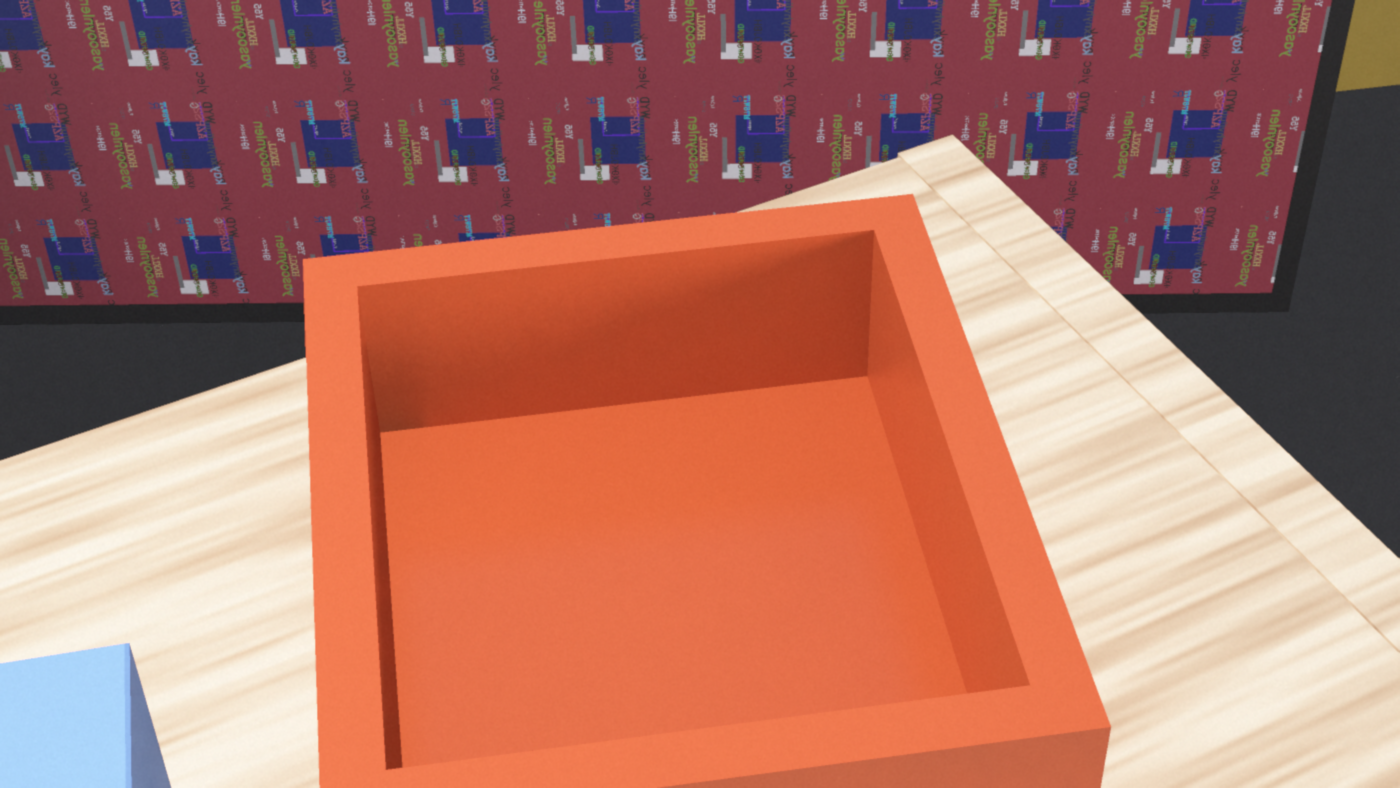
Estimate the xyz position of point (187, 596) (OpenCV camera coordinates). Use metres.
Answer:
(-0.067, 0.026, 0.287)

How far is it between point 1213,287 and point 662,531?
2.177 feet

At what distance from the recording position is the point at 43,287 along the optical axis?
917 mm

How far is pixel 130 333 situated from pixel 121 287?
0.686ft

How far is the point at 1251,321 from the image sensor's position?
1.111m

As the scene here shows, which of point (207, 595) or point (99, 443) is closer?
point (207, 595)

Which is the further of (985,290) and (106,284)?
(106,284)

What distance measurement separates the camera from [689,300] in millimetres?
298

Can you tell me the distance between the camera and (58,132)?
2.832 ft

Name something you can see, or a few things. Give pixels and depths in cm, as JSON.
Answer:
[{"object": "tray", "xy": [676, 518], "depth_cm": 29.2}]

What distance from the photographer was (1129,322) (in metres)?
0.324

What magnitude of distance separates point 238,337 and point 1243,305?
19.75 inches

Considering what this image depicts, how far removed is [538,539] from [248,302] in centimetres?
65.7

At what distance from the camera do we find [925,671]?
27.2cm

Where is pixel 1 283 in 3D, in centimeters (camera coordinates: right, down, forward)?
(-29.1, -4.6, 91.5)

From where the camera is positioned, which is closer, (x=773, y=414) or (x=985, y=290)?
(x=773, y=414)

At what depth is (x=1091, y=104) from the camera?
852 millimetres

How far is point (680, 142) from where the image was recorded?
865mm
